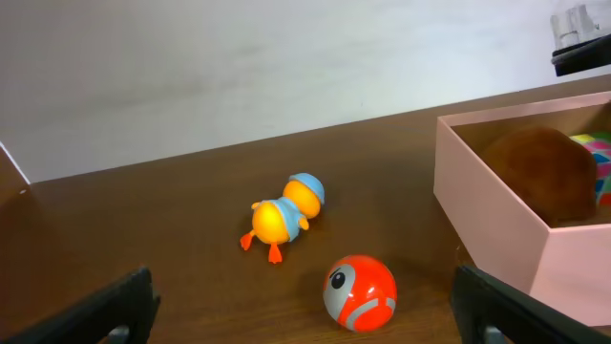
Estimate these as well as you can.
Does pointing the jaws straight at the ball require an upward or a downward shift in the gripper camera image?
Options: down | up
down
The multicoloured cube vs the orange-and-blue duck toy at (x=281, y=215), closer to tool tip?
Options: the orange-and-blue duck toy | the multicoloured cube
the orange-and-blue duck toy
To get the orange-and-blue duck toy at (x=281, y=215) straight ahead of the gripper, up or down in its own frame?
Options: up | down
down
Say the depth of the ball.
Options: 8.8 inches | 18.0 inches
8.8 inches
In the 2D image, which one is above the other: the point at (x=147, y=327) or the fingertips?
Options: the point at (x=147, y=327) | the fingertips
the fingertips
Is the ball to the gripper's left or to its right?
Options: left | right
right
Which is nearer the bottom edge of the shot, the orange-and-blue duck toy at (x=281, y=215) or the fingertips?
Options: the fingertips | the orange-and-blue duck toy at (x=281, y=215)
the fingertips
